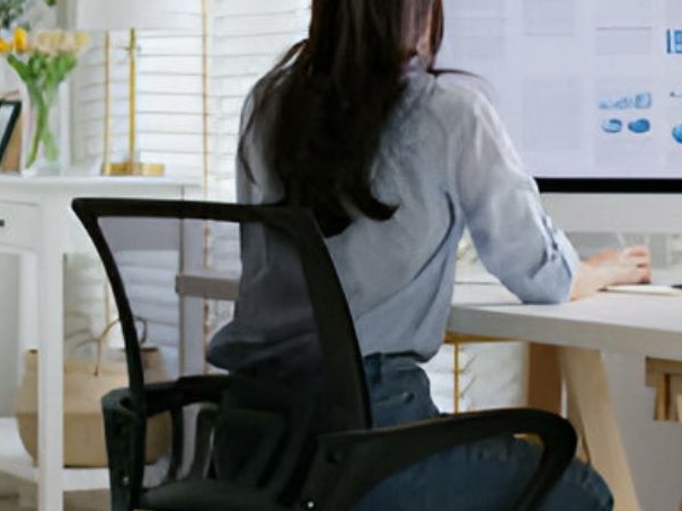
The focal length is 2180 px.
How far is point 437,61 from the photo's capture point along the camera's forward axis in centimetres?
318

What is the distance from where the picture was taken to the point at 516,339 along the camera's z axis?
256 cm

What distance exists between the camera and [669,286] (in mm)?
2999

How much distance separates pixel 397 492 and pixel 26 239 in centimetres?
220

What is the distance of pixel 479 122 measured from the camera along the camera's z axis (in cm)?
250

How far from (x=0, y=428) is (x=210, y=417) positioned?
260 cm

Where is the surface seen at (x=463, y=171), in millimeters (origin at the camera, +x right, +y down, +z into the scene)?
(141, -96, 2489)

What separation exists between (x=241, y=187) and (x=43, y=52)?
7.46ft

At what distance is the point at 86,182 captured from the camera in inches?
172

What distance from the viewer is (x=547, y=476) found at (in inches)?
96.3

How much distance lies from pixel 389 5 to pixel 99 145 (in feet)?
9.25

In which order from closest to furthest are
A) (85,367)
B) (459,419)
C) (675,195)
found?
(459,419) → (675,195) → (85,367)

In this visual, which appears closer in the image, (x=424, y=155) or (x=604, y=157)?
(x=424, y=155)

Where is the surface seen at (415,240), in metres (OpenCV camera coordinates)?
(0.08, -0.02, 2.48)

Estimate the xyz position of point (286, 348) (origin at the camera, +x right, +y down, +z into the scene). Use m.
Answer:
(-0.06, 0.10, 2.37)

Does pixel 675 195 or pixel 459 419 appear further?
pixel 675 195

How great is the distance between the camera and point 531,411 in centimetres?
240

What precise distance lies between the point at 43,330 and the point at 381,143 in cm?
203

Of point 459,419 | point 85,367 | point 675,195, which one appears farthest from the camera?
point 85,367

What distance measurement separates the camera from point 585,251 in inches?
131

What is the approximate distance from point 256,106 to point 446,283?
30 centimetres

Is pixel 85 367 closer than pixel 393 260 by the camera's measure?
No

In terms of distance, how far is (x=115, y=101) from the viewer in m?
5.22
